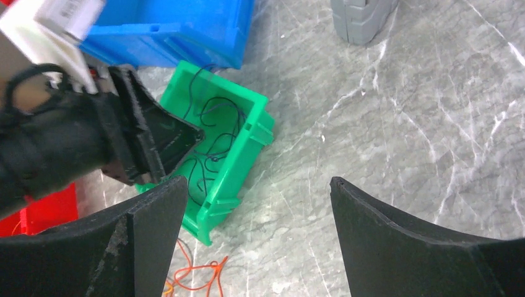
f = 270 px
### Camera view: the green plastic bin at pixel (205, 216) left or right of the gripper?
Should be left.

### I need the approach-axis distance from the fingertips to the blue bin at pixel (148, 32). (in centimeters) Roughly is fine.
That'd be 20 cm.

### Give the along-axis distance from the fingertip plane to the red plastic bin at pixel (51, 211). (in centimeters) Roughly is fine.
About 9 cm, forward only.

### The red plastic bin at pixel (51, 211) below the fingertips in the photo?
Yes.

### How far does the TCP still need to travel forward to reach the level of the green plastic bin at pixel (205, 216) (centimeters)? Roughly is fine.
I'd say 4 cm.

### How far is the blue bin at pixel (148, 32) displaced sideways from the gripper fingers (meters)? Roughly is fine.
0.12 m left or so.

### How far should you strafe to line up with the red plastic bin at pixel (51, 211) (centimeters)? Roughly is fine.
Approximately 30 cm left.

